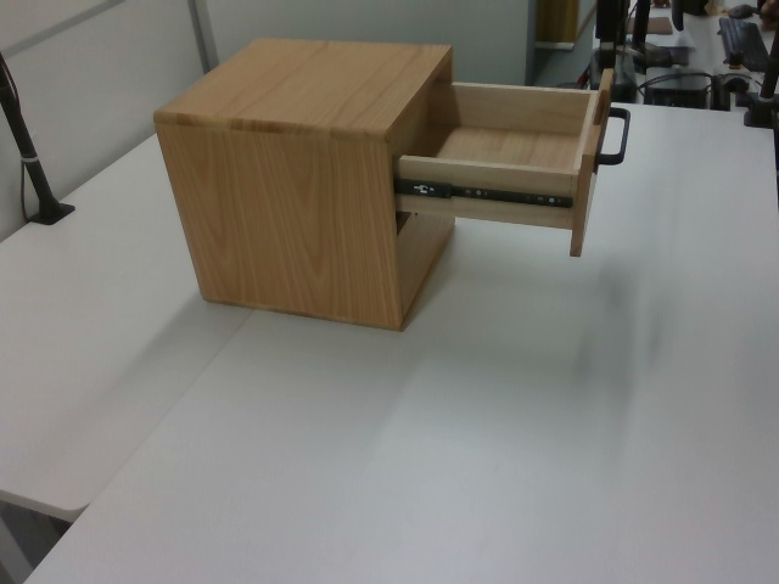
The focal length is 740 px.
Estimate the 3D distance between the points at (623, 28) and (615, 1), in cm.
13.1
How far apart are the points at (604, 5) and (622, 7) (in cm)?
4.4
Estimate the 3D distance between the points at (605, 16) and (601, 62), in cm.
6.8
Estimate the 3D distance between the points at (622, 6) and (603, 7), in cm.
4.5
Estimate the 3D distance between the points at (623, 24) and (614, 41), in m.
0.093
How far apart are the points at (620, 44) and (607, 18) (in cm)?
13.5
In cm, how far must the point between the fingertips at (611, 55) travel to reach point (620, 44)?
4.4
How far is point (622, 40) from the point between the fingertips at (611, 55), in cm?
4.5
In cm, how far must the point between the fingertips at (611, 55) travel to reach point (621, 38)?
4.5
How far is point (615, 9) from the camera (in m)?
0.953
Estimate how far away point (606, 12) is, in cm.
95.9
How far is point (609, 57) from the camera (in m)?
1.004
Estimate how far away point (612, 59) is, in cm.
101.0
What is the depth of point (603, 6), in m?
0.957
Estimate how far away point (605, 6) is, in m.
0.956
